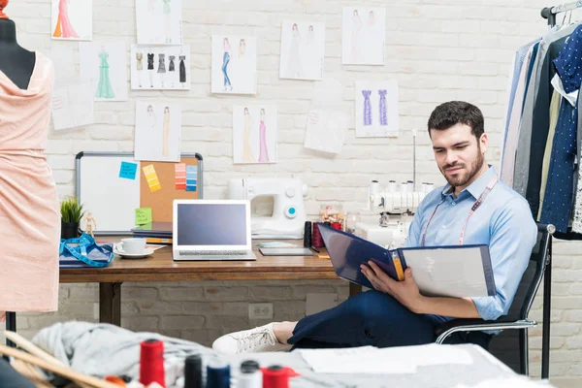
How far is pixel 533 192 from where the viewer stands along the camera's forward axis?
9.43 feet

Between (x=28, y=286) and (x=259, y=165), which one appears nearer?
(x=28, y=286)

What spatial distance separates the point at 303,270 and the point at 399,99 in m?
1.31

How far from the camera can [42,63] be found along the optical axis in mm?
2420

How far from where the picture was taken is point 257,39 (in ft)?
11.2

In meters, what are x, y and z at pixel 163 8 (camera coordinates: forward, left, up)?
(3.34, 0.63, 0.92)

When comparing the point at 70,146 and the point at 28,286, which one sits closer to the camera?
the point at 28,286

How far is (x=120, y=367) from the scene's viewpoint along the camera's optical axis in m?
1.18

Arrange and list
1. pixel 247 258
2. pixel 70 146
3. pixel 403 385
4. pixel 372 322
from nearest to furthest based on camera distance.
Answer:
pixel 403 385, pixel 372 322, pixel 247 258, pixel 70 146

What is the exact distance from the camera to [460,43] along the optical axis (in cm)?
353

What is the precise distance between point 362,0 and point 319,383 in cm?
264

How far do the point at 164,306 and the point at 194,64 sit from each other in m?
1.25

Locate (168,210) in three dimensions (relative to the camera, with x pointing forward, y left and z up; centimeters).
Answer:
(341, 62, -9)

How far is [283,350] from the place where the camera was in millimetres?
2430

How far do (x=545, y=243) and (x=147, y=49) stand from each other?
84.5 inches

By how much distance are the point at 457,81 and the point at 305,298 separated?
1.40 meters

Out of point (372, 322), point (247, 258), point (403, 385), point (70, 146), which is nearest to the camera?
point (403, 385)

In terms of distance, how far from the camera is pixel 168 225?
3178mm

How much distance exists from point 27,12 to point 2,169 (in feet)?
4.48

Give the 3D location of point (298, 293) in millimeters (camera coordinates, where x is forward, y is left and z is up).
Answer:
(3586, -39, -529)

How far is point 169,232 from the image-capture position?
2.98 meters

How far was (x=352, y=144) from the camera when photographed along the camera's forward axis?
352 centimetres
